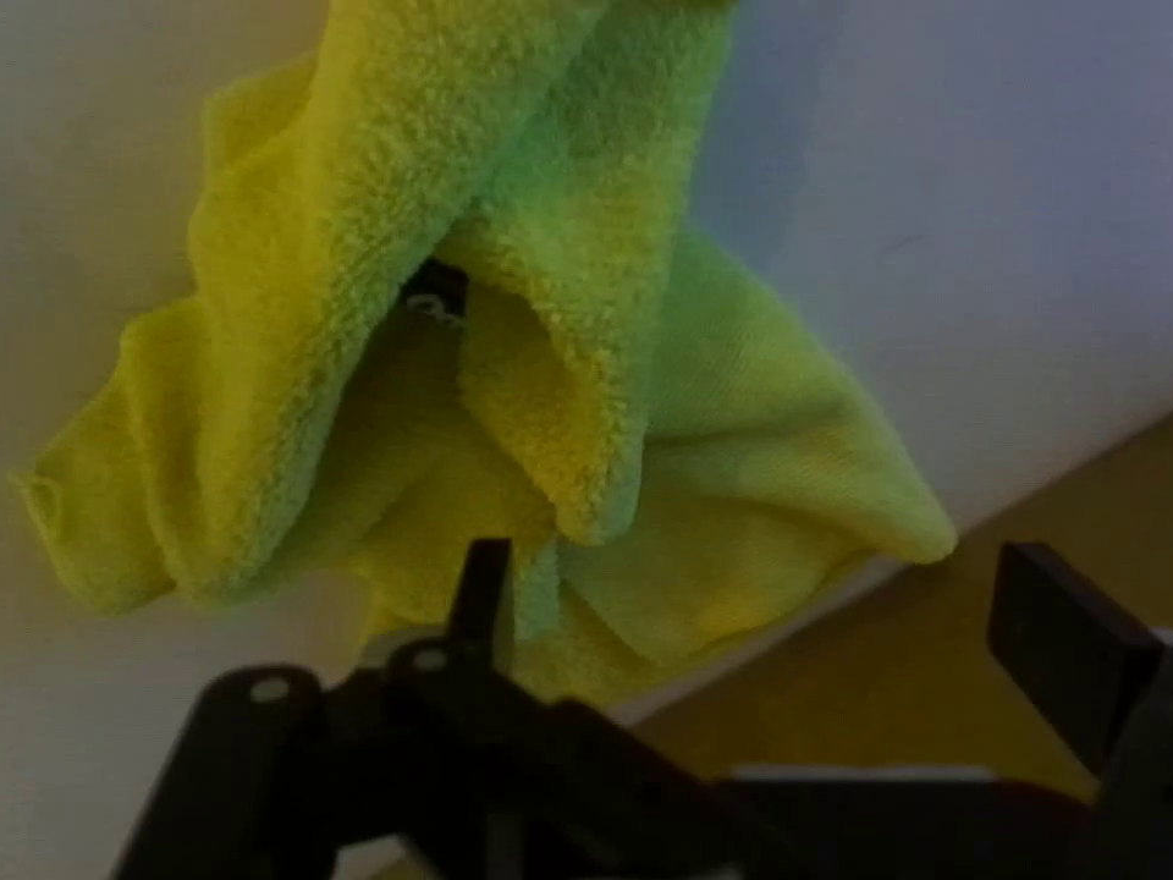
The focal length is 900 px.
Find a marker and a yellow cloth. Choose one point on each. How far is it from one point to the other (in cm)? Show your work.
Marker: at (436, 291), depth ≈ 21.5 cm
Yellow cloth: at (559, 245), depth ≈ 18.2 cm
Offset across the image ≈ 3.1 cm
Depth offset = 21.5 − 18.2 = 3.3 cm
Distance = √(offset across the image² + depth offset²) = √(3.1² + 3.3²) = 4.5 cm
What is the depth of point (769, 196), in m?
0.235
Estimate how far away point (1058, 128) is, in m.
0.229
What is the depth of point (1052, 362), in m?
0.265
